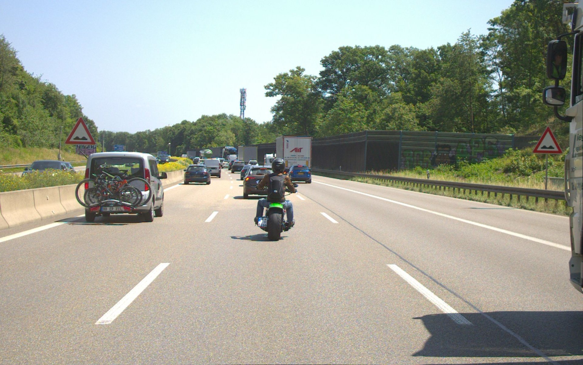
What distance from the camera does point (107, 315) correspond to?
10545 mm

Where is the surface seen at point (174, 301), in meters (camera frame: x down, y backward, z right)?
(1.37, -11.67, -1.29)

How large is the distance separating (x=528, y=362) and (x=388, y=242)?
12.6m

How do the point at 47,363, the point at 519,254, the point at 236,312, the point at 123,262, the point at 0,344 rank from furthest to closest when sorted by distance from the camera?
the point at 519,254
the point at 123,262
the point at 236,312
the point at 0,344
the point at 47,363

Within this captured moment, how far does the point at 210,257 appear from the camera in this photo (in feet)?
55.8

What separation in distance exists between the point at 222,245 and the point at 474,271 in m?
5.64

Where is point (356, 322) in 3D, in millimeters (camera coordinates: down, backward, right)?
(1409, -10272, 665)

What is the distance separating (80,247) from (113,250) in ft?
2.93

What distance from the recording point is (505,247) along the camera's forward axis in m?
20.0

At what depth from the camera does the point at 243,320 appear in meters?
10.3

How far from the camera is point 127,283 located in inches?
526

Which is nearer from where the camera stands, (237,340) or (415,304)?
(237,340)

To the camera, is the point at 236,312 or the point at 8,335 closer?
the point at 8,335

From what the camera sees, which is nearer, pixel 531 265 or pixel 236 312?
pixel 236 312

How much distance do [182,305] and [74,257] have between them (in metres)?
6.04

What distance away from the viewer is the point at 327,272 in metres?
14.9

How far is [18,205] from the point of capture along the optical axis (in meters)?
24.8

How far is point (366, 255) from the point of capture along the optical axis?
17.7 metres

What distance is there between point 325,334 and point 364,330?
525 millimetres

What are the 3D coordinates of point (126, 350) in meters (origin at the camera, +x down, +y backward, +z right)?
(1.41, -8.60, -1.34)

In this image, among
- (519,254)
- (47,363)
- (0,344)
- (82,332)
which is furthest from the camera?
(519,254)

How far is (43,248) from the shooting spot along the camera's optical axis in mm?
18461

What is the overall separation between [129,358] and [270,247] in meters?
11.3
